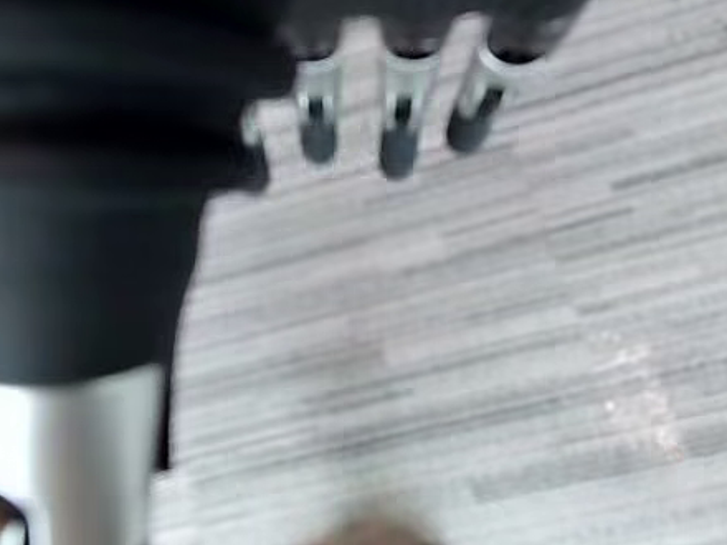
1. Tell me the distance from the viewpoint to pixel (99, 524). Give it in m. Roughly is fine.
0.08 m
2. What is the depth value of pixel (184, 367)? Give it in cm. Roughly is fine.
59 cm
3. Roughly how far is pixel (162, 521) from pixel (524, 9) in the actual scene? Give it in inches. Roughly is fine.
24 in
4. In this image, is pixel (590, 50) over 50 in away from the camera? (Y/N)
N
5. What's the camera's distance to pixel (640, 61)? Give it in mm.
614 mm
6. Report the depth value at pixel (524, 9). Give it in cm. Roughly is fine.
7 cm
